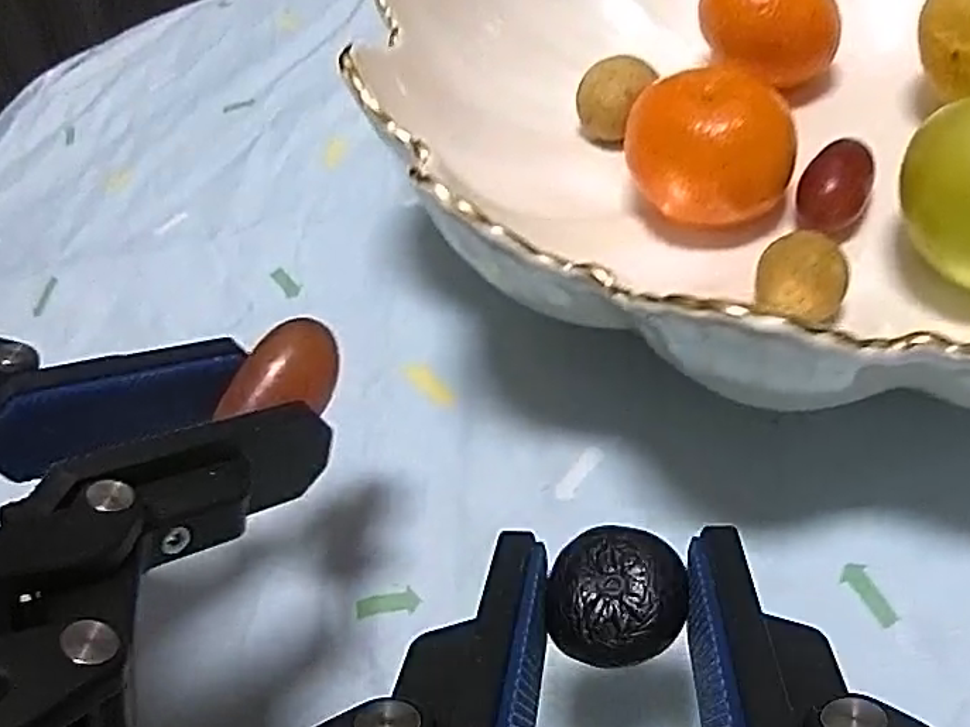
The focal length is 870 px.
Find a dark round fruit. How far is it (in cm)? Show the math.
Location: (617, 600)
Opposite edges: (617, 525), (617, 668)
Size in the image = 668 − 525 = 143 px
Actual size ≈ 2.1 cm
Depth = focal length × actual size ÷ size in the image = 870 × 2.1 ÷ 143 = 12.8 cm
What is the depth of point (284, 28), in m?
0.367
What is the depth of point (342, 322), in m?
0.239
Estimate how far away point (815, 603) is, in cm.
16.9
